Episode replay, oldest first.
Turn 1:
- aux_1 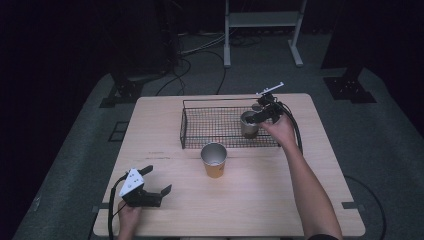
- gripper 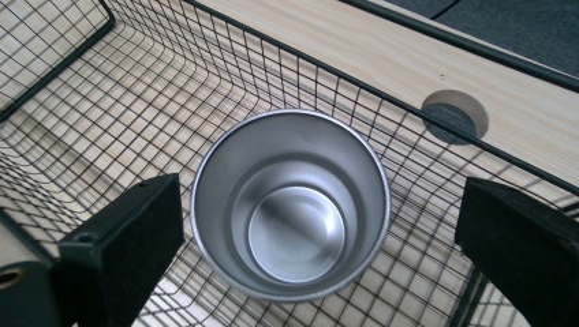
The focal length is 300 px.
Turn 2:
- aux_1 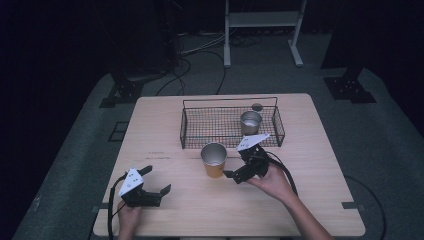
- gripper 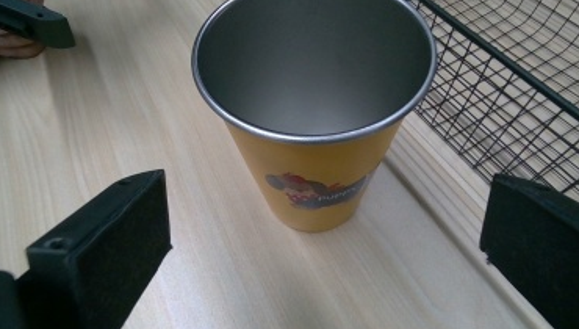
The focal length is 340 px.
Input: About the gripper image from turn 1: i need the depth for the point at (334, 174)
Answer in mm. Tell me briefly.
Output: About 151 mm from the camera.
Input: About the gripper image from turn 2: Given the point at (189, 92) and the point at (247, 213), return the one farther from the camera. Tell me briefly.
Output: My answer is the point at (189, 92).
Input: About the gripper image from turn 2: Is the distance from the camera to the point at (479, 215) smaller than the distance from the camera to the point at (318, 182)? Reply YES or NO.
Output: NO
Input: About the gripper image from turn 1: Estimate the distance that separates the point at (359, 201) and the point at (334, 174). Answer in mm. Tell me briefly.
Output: They're about 19 mm apart.
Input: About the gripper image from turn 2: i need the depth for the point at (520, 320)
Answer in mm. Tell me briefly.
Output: The point at (520, 320) sits about 172 mm away.
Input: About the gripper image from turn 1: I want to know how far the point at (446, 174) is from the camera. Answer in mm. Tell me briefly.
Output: 205 mm.
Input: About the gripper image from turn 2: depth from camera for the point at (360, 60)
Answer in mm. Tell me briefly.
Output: The point at (360, 60) sits about 156 mm away.
